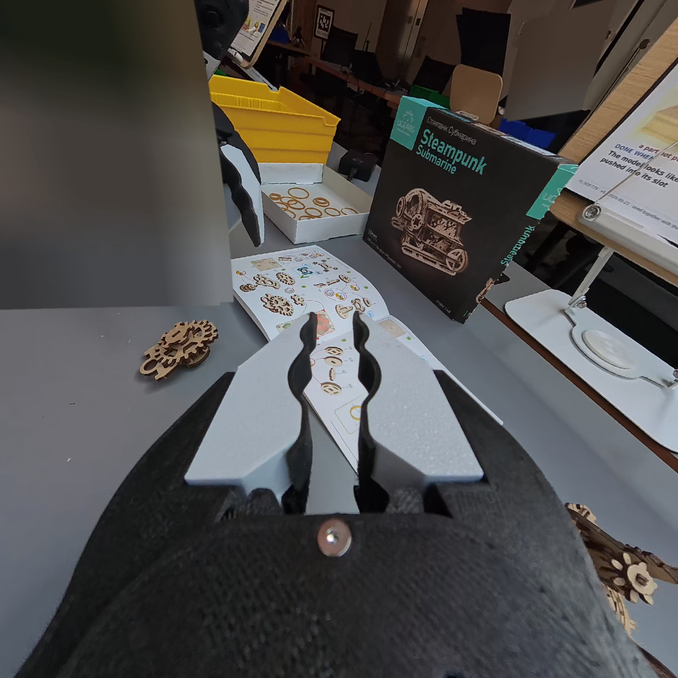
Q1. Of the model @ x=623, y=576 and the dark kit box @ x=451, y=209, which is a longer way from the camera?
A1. dark kit box

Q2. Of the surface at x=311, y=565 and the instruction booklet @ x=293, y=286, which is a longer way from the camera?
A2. instruction booklet @ x=293, y=286

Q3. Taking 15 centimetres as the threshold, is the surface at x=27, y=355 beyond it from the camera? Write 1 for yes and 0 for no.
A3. 1

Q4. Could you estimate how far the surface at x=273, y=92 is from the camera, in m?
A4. 0.575

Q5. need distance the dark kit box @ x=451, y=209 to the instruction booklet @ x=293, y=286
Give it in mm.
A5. 185

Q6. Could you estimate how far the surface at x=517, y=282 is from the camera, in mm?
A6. 450

